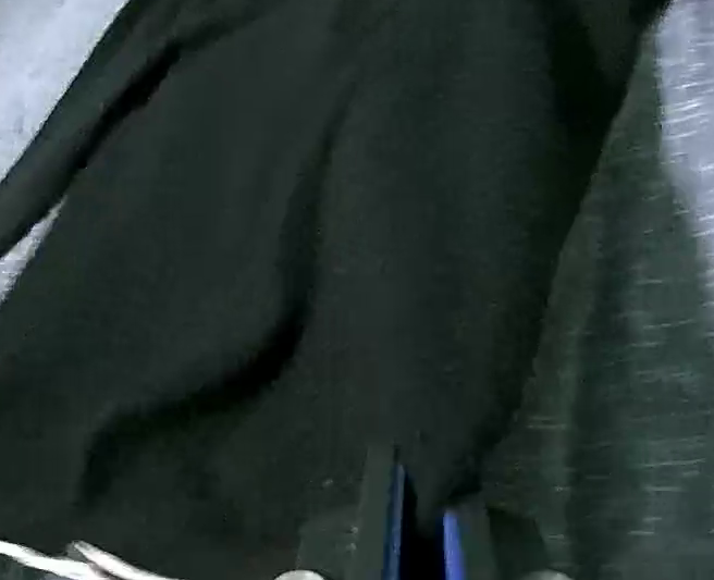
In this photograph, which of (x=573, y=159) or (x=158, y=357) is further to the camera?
(x=158, y=357)

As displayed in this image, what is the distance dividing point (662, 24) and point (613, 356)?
173 mm

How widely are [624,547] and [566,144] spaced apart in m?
0.154

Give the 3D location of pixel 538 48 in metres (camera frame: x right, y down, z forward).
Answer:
(0.076, -0.103, 0.265)

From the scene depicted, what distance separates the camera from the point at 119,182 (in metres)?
0.442

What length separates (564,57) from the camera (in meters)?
0.274

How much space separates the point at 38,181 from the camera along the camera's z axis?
1.787 feet

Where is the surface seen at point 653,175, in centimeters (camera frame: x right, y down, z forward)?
(12.0, -4.7, 25.0)

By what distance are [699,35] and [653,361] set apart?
0.536ft

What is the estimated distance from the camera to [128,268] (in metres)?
0.365

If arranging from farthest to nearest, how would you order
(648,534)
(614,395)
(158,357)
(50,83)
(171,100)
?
(50,83) > (171,100) > (158,357) > (614,395) > (648,534)

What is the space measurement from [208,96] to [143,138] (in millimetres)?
65

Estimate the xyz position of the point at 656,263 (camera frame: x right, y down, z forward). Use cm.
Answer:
(11.2, -1.0, 23.3)

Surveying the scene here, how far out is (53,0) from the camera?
2.991 ft

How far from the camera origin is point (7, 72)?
88.7cm

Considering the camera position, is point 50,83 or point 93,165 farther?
point 50,83

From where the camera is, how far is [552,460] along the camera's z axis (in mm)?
221

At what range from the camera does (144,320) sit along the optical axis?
32.9cm

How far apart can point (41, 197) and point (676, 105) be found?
49.7cm

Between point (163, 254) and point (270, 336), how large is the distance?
0.112 metres

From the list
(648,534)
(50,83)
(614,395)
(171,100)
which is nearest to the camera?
(648,534)

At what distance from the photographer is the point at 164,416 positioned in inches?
11.13

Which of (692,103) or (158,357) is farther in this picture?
(158,357)
